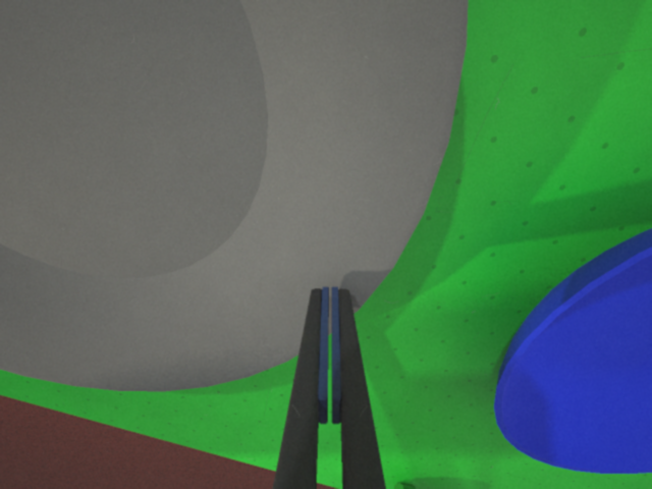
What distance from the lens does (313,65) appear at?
0.285 feet

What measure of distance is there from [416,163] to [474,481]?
28.1 cm

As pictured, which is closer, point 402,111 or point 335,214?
point 402,111

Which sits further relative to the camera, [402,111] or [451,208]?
[451,208]

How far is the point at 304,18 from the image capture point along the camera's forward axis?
3.19 inches

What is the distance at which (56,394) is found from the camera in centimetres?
19.1

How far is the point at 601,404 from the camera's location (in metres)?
0.164

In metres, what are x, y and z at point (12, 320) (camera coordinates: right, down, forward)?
(-0.143, 0.035, 0.136)

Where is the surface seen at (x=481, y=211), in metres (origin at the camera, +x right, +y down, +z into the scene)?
(0.062, -0.013, 0.119)

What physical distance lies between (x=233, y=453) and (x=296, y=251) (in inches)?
7.89

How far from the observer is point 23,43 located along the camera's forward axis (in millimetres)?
90

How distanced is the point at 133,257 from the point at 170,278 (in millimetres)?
17

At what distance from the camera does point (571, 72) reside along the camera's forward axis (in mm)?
94

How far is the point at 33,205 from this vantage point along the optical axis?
0.118 metres

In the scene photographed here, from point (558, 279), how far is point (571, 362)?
5.7 cm

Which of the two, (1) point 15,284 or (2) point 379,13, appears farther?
(1) point 15,284

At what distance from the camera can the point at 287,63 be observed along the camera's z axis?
0.291ft
